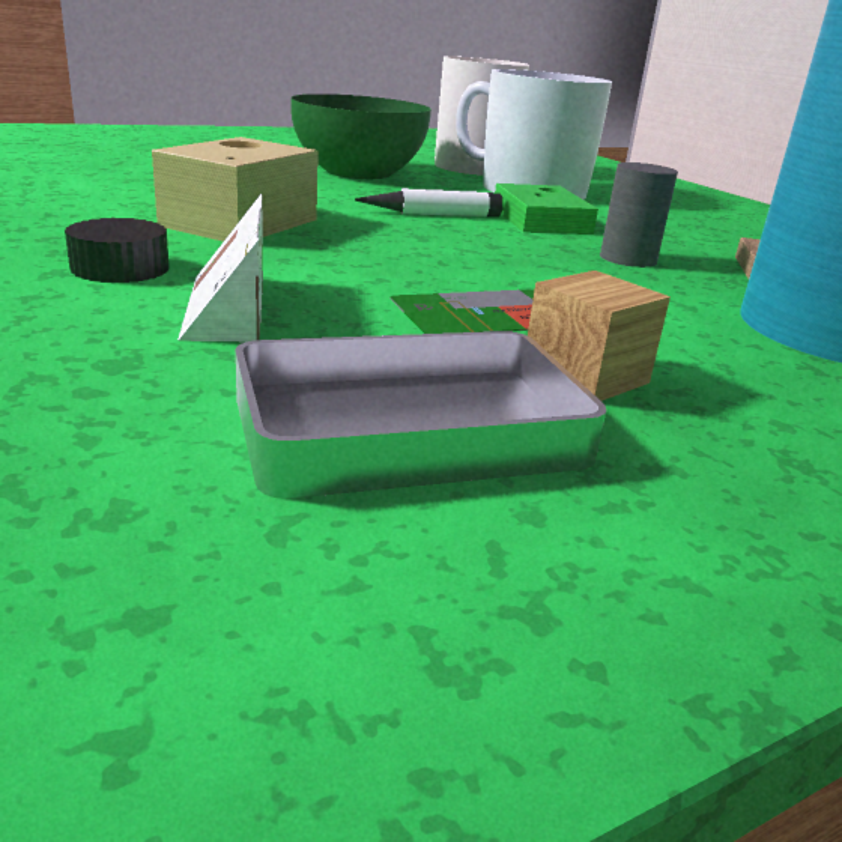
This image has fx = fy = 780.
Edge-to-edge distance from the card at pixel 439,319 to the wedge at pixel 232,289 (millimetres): 63
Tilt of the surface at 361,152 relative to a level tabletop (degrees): 60
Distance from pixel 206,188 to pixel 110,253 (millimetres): 96
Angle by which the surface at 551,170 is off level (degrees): 86
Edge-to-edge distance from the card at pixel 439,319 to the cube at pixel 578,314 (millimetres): 28
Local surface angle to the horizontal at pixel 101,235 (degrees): 1
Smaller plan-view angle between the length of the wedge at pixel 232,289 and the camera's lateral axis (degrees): 81
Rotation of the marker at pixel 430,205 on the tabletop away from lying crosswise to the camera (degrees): 11
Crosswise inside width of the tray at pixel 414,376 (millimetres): 69
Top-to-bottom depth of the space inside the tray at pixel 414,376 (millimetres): 17
